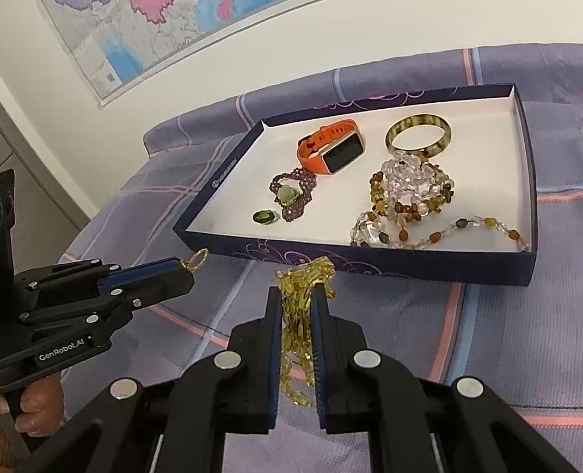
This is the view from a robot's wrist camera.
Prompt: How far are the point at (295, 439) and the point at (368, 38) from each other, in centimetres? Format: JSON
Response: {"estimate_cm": 39.6}

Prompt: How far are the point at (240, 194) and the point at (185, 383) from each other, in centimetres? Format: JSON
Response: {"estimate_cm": 29.4}

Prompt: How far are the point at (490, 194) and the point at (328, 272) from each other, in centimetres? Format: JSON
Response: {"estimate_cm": 14.7}

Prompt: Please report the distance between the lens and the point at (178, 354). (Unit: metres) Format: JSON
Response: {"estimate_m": 0.238}

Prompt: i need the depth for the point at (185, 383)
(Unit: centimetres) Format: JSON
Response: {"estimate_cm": 6.8}

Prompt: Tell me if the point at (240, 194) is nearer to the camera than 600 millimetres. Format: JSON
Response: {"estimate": true}

